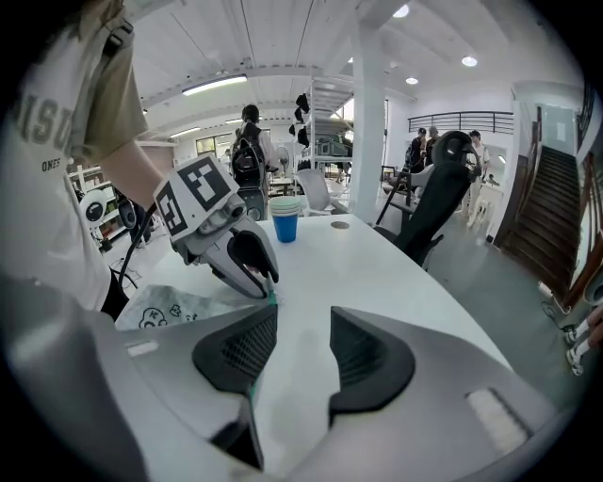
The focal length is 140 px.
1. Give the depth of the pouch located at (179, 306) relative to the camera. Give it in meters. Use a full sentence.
The pouch located at (179, 306) has a depth from the camera of 0.141 m.
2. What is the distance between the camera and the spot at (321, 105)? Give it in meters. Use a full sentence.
From the lens, the spot at (321, 105) is about 1.528 m away.
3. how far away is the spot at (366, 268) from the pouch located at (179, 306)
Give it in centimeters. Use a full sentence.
A straight line from the pouch located at (179, 306) to the spot at (366, 268) would be 31.5 cm long.
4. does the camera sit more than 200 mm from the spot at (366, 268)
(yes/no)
yes
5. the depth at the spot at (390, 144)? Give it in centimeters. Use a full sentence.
The camera is separated from the spot at (390, 144) by 412.4 cm.
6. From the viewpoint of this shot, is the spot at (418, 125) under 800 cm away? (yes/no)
yes
